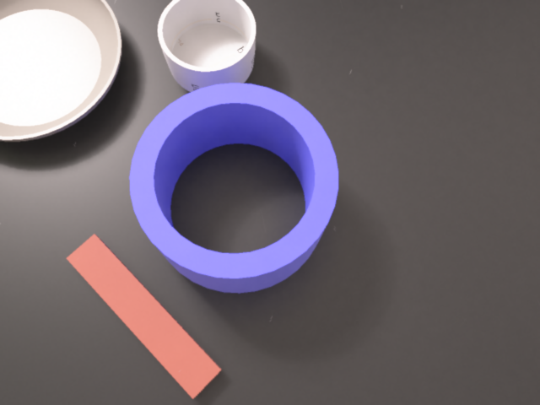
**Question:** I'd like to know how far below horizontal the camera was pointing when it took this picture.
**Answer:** Roughly 72°.

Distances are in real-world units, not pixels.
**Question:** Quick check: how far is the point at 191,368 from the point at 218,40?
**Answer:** Roughly 19.4 centimetres.

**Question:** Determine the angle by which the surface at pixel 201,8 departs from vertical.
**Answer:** Roughly 2°.

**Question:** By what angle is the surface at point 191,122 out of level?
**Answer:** Roughly 90°.

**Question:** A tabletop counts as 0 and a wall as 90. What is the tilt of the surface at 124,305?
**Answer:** Roughly 0°.

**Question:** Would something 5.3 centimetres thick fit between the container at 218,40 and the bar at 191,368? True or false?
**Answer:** True.

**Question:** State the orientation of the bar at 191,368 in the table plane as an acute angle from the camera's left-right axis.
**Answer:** Roughly 45°.

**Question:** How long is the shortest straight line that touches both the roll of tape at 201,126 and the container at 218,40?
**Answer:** Roughly 2.0 centimetres.

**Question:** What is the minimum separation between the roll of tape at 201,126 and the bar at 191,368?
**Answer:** Roughly 1.8 centimetres.

